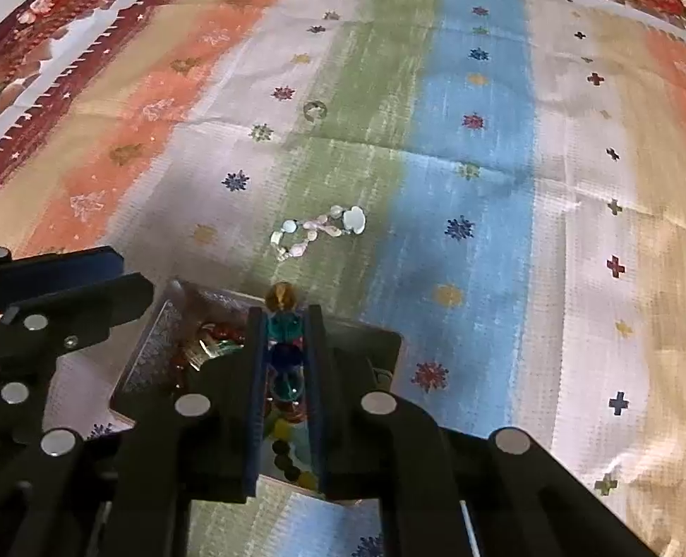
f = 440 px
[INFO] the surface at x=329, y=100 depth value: 40.2 centimetres
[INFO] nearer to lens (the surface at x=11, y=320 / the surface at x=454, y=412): The surface at x=11, y=320
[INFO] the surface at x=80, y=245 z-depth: 32.7 centimetres
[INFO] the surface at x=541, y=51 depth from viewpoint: 43.0 centimetres
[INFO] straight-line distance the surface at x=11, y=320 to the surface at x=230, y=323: 18.6 centimetres
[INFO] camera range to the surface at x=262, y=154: 37.3 centimetres
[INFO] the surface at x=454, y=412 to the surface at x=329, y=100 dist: 30.7 centimetres
